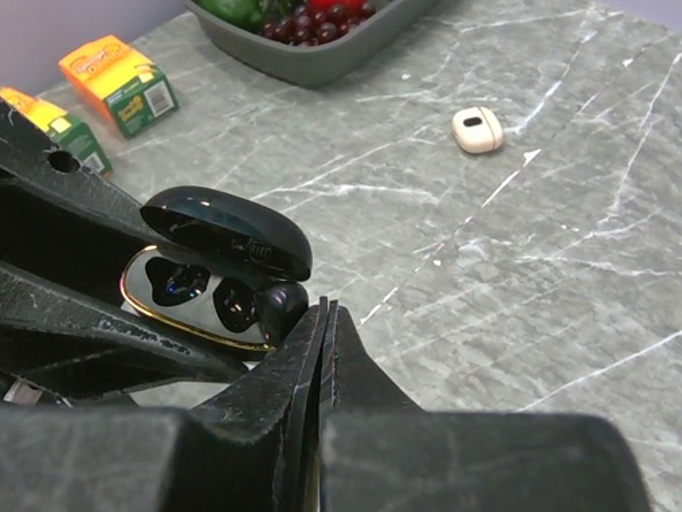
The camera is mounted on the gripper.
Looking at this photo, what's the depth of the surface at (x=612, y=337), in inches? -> That's 16.1 inches.
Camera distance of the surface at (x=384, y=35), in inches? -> Depth: 24.0 inches.
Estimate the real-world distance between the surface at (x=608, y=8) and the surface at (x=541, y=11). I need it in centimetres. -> My estimate is 8.3 centimetres.
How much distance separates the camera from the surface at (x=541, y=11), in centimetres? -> Roughly 66.1 centimetres.
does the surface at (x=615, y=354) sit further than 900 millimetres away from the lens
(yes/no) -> no
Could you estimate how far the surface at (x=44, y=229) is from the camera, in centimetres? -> Roughly 18.4 centimetres from the viewpoint.
